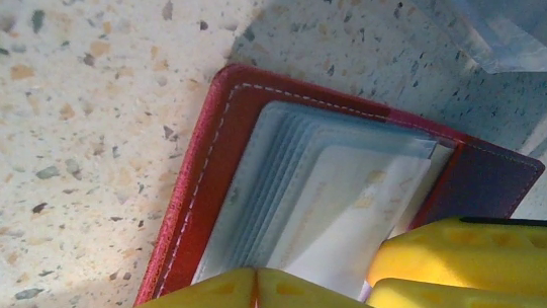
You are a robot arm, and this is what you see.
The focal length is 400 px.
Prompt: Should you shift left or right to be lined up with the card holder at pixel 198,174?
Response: left

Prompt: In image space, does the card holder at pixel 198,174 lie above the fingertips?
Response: yes

